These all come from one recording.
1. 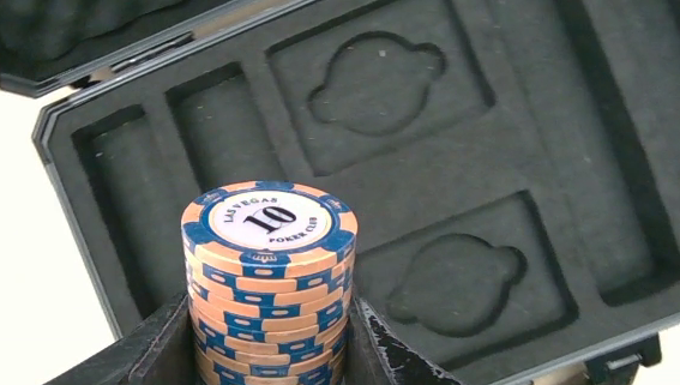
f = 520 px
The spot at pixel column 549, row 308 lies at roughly 10.1 inches from the camera.
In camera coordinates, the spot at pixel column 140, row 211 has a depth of 10.2 inches.
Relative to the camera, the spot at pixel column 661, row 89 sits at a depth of 10.7 inches.
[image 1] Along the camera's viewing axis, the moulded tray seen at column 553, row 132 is 10.5 inches out.
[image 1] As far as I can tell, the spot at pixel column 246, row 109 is 10.3 inches from the camera.
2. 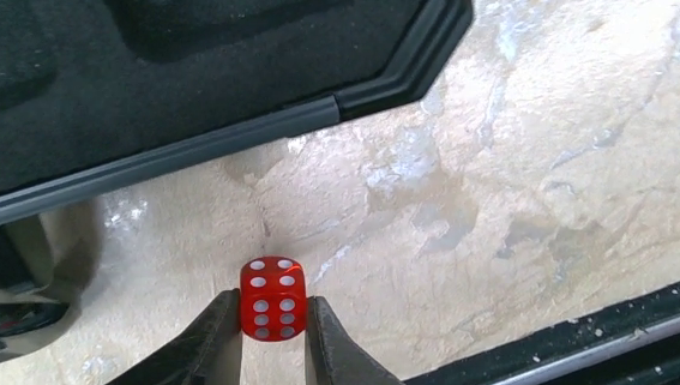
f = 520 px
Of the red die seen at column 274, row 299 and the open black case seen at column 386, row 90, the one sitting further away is the red die.
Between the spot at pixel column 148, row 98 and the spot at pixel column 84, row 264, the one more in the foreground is the spot at pixel column 148, row 98.
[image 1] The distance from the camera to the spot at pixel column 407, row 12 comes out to 10.2 inches.
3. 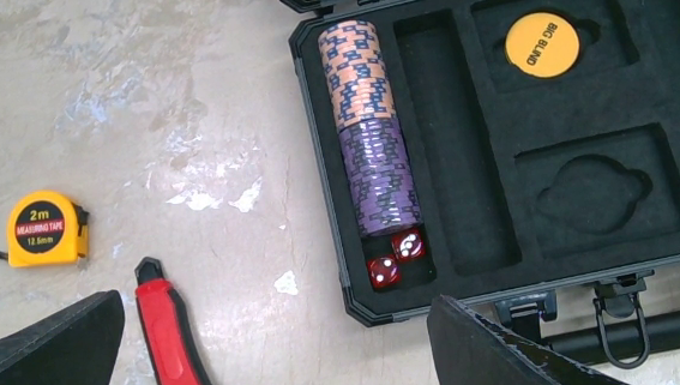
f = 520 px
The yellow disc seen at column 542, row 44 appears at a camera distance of 14.3 inches.
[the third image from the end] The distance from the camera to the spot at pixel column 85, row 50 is 9.6 inches.
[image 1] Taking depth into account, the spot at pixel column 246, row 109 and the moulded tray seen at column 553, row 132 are 6.1 inches apart.
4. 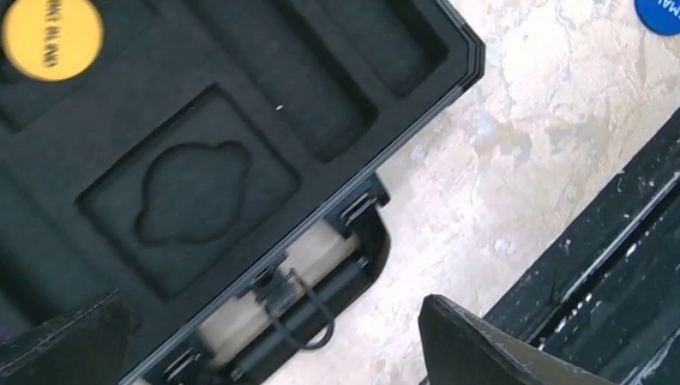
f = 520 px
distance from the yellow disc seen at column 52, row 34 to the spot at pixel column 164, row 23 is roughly 2.4 inches
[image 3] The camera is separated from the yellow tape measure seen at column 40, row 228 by 14.4 inches.
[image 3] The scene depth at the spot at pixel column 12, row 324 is 14.6 inches.
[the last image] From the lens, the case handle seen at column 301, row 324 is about 11.4 inches away.
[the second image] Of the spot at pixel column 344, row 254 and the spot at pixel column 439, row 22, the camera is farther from the spot at pixel column 344, row 254.
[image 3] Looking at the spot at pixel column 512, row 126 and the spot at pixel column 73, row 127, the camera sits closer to the spot at pixel column 512, row 126.
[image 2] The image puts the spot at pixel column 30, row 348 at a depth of 5.4 inches.
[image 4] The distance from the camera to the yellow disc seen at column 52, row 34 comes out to 10.1 inches.
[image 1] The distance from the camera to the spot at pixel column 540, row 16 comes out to 10.6 inches.
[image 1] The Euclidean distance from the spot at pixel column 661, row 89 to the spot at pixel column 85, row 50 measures 11.2 inches.
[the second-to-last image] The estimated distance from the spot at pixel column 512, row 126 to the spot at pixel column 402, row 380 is 7.2 inches.
